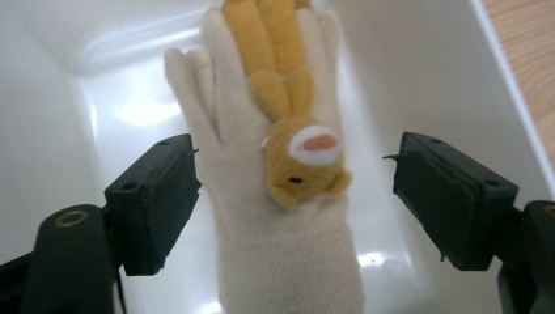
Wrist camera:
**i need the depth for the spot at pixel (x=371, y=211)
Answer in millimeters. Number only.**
189

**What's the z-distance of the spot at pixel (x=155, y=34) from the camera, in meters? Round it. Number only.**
0.20

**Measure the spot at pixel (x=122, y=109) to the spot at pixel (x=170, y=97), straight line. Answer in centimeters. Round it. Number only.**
3

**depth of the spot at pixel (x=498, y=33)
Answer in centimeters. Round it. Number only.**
21

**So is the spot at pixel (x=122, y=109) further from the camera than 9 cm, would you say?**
Yes

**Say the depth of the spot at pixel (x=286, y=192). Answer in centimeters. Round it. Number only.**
14

